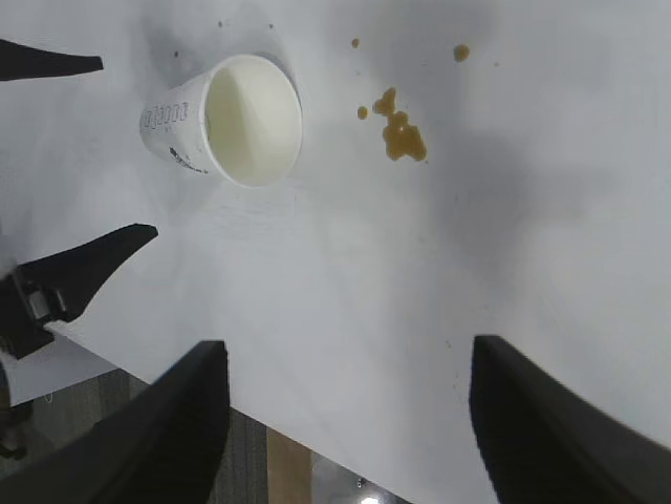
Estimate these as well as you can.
<question>Work out how far the spot at (408,128) is from the camera's viewpoint.</question>
<answer>33.8 cm</answer>
<question>What is the depth value of the spot at (410,20)?</question>
<answer>33.1 cm</answer>
<question>From this vantage point, how far off is the spot at (206,233)?</question>
<answer>45.2 cm</answer>
<question>Give me the range from the camera to the spot at (514,405).</question>
<answer>9.6 cm</answer>
